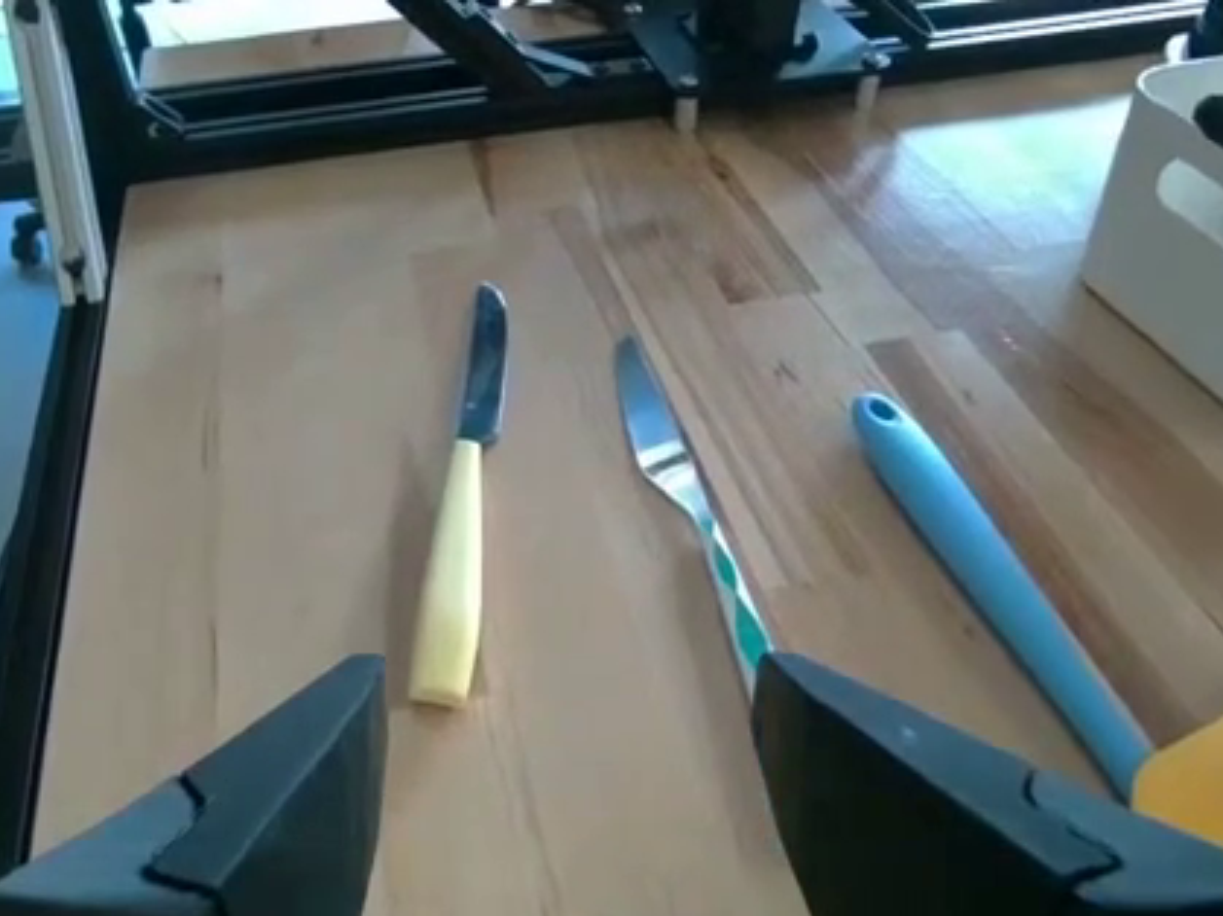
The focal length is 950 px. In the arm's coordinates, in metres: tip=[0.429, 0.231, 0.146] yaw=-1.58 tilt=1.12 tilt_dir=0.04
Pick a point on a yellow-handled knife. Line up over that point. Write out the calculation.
Yellow-handled knife: at (456, 526)
Spot straight below the gripper: below the picture
Error right in the picture ~ -0.040 m
Error up in the picture ~ 0.159 m
Picture right, in the arm's axes = (cos(yaw), sin(yaw)) = (cos(-1.58), sin(-1.58)) = (-0.009, -1.000)
Picture up, in the arm's axes = (-sin(yaw), cos(yaw)) = (1.000, -0.009)
Move = error right * picture right + error up * picture up = -0.040 * (-0.009, -1.000) + 0.159 * (1.000, -0.009) = (0.159, 0.039) m
Target = tip + move = (0.429, 0.231) + (0.159, 0.039) = (0.588, 0.270) m
Distance to move = sqrt(0.159**2 + 0.039**2) = 0.164 m
Lined up before moving (within 0.02 m)? 0.164 >= 0.02, so no
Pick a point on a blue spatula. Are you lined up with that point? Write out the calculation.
Blue spatula: at (993, 596)
Spot straight below the gripper: below the picture
Error right in the picture ~ 0.128 m
Error up in the picture ~ 0.125 m
Picture right, in the arm's axes = (cos(yaw), sin(yaw)) = (cos(-1.58), sin(-1.58)) = (-0.009, -1.000)
Picture up, in the arm's axes = (-sin(yaw), cos(yaw)) = (1.000, -0.009)
Move = error right * picture right + error up * picture up = 0.128 * (-0.009, -1.000) + 0.125 * (1.000, -0.009) = (0.124, -0.129) m
Target = tip + move = (0.429, 0.231) + (0.124, -0.129) = (0.553, 0.102) m
Distance to move = sqrt(0.124**2 + (-0.129)**2) = 0.179 m
Lined up (within 0.02 m)? 0.179 >= 0.02, so no
